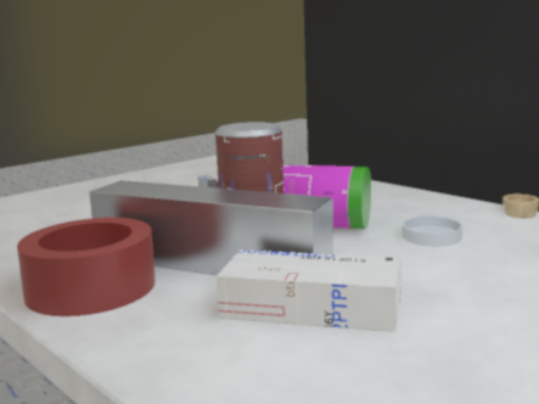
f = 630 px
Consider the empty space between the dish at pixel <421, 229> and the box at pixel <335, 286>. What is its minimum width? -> 5 inches
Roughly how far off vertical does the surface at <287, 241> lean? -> 0°
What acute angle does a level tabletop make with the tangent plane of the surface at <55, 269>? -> 90°
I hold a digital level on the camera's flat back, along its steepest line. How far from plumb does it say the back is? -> 15°
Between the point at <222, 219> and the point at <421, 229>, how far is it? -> 9 inches
